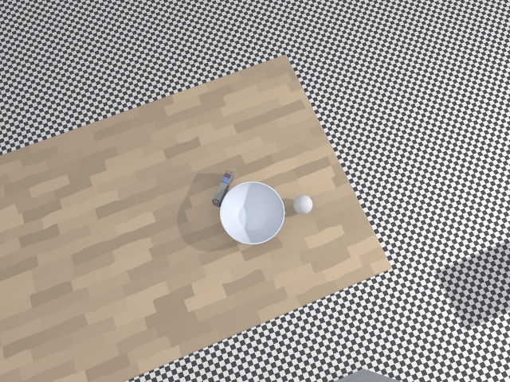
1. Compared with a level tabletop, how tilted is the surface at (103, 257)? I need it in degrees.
around 0°
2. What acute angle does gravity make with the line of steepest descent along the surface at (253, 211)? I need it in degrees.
around 90°
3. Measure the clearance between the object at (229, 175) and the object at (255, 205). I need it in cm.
around 1 centimetre
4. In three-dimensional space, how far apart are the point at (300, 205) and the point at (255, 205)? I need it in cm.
around 10 centimetres
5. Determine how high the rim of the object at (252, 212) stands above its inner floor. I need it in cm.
around 4 centimetres
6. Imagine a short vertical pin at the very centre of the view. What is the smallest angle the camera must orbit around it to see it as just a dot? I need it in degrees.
around 17°
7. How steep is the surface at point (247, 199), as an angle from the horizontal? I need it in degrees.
around 29°
